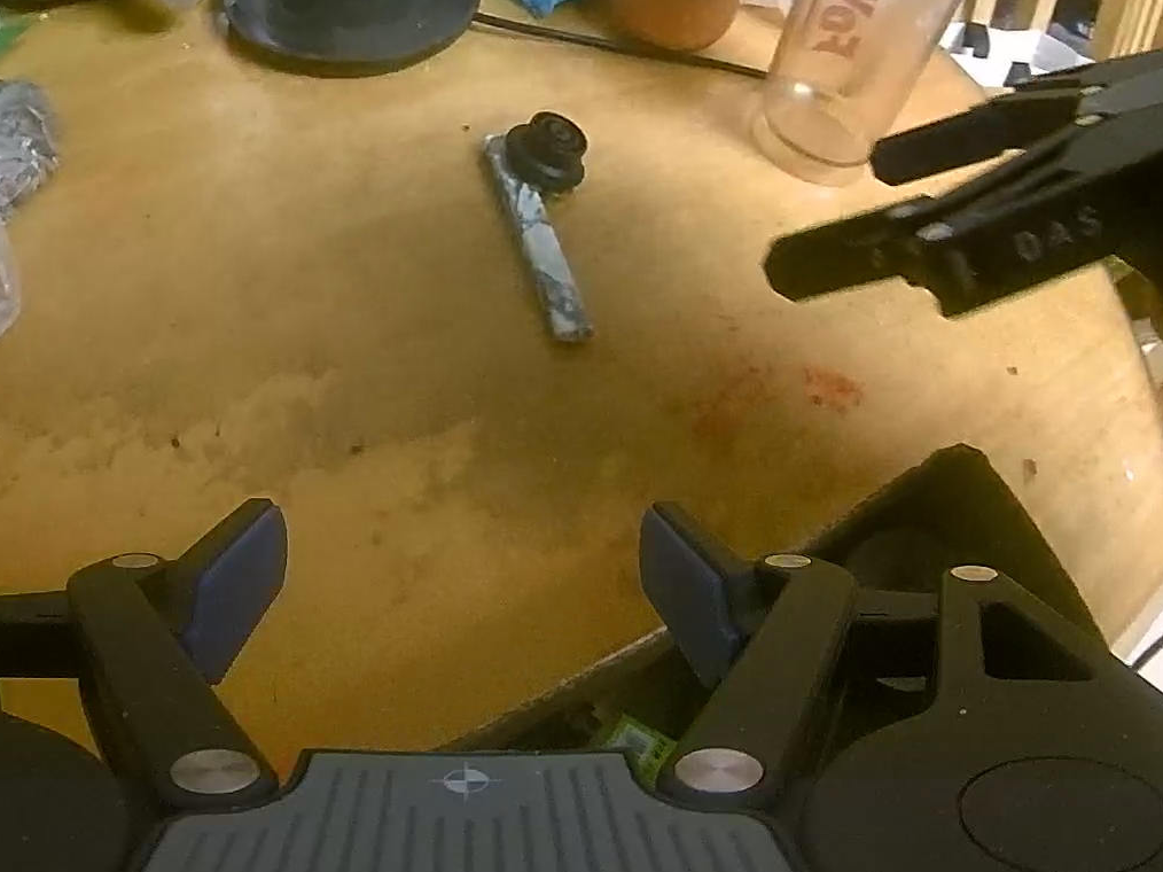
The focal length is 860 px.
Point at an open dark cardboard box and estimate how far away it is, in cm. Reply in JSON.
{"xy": [930, 522], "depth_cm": 26.2}
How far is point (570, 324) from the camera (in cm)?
34.8
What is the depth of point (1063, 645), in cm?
6.8
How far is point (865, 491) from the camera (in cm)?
32.2
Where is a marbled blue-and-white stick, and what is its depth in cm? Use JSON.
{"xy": [543, 246], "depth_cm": 36.9}
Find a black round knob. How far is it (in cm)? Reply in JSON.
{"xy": [548, 149], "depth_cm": 38.5}
